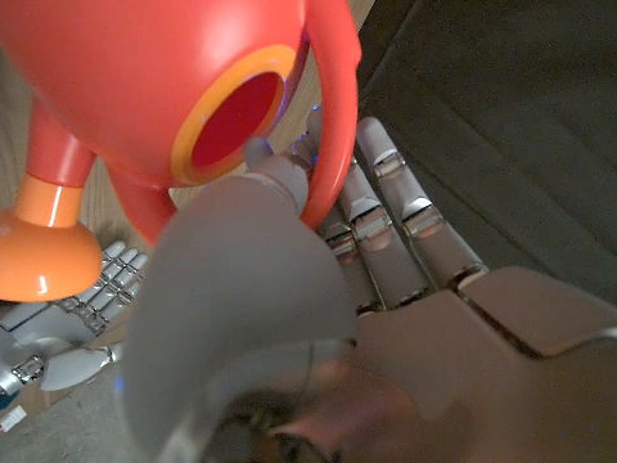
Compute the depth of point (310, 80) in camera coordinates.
60.5 centimeters
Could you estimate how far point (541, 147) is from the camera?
47.7 centimeters
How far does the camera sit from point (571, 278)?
50.8 centimeters
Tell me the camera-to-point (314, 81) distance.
61.7 centimeters
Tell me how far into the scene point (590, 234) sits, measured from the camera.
47.5 centimeters
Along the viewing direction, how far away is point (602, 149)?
43.6 centimeters
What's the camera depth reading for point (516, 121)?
48.6 centimeters
